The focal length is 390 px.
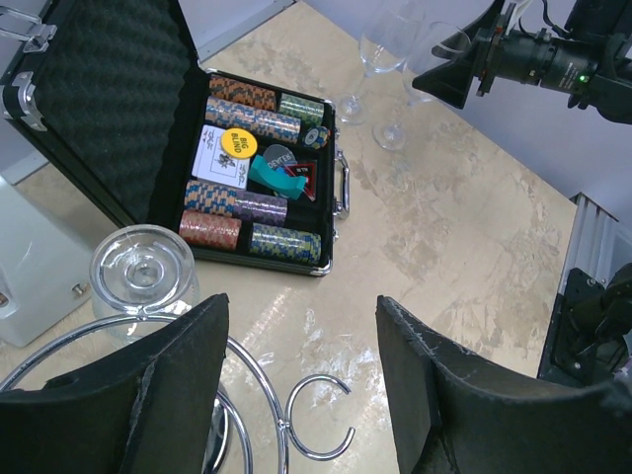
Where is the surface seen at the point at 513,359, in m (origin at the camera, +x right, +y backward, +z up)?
(0.284, -0.566, -0.178)

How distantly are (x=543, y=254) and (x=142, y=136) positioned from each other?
665 millimetres

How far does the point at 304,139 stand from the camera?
1.935 ft

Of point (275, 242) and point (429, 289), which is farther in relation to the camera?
point (429, 289)

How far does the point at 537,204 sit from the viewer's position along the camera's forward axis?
0.74m

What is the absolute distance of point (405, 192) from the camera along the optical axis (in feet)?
2.09

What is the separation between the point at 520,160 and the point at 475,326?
41.5 centimetres

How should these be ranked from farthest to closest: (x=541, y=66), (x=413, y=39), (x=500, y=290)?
(x=500, y=290)
(x=413, y=39)
(x=541, y=66)

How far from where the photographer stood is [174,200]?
0.46 meters

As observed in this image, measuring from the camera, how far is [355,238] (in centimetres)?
56.5

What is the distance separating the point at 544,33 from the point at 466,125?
1.064ft

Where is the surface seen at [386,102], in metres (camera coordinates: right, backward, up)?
(0.120, -0.720, 0.258)

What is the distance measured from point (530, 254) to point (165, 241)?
0.64 m

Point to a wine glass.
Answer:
[143,270]

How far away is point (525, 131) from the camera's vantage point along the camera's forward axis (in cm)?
74.9

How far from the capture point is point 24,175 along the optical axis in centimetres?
45.0

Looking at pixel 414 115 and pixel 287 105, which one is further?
pixel 414 115

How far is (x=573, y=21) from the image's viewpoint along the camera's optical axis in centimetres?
42.9
